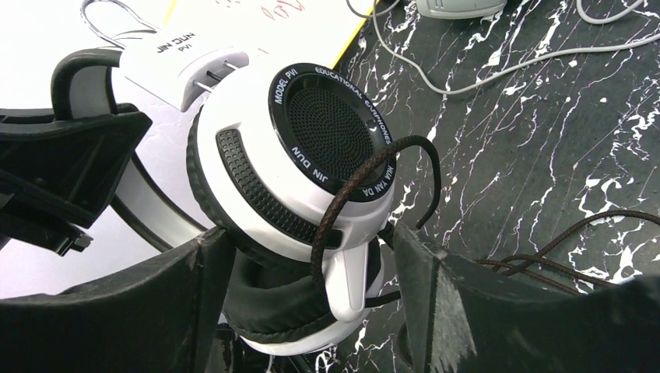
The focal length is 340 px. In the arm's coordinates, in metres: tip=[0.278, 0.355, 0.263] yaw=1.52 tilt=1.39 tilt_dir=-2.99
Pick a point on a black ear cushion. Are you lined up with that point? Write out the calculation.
Black ear cushion: pixel (275, 311)
Where the gripper would land if lowered vertically: (312, 229)
Error right in the picture ≈ -0.035 m
Error up in the picture ≈ -0.032 m
Picture right, in the arm's axes = (cos(yaw), sin(yaw)) = (cos(1.52), sin(1.52)) = (0.051, 0.999)
Picture up, in the arm's axes = (-sin(yaw), cos(yaw)) = (-0.999, 0.051)
Move = error right × picture right + error up × picture up = -0.035 × (0.051, 0.999) + (-0.032) × (-0.999, 0.051) = (0.030, -0.037) m
Goal = tip + move = (0.278, 0.355) + (0.030, -0.037) = (0.308, 0.318) m
Distance to move = √(0.030² + (-0.037)²) = 0.048 m
Lined up (within 0.02 m)? 0.048 ≥ 0.02, so no
